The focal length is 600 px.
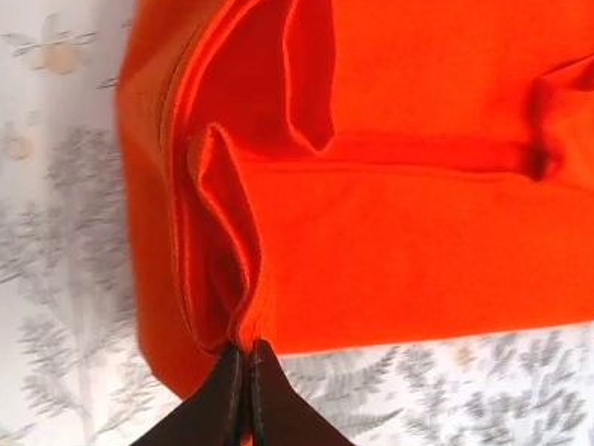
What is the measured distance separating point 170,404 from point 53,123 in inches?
5.56

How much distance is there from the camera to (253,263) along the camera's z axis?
0.15 metres

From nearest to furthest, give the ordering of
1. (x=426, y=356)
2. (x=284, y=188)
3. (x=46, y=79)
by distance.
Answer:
(x=46, y=79) → (x=284, y=188) → (x=426, y=356)

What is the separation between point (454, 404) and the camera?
1.176ft

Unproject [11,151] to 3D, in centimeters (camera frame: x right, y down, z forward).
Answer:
(-12.0, -3.0, 24.5)

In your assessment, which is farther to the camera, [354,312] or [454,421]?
[454,421]

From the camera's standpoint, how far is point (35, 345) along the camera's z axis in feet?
0.83

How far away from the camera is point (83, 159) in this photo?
0.26 m

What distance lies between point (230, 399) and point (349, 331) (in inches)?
8.67

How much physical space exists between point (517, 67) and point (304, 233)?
0.16 metres

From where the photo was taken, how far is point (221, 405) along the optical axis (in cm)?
9.7

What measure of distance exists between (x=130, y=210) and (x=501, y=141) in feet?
0.69

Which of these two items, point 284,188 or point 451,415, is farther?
point 451,415

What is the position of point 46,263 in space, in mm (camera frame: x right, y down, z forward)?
(-110, 18, 253)

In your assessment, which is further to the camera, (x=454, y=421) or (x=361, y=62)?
(x=454, y=421)

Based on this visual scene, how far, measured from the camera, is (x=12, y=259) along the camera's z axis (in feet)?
0.81

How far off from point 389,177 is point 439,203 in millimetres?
35

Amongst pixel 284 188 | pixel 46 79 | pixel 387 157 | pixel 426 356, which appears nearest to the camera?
pixel 46 79

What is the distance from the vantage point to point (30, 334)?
0.825 feet

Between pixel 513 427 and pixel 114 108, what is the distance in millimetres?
309

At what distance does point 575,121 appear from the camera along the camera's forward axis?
35.1 centimetres

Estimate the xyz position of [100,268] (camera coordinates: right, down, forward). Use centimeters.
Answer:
(-8.9, 2.0, 26.3)

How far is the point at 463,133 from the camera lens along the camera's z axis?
1.093 feet
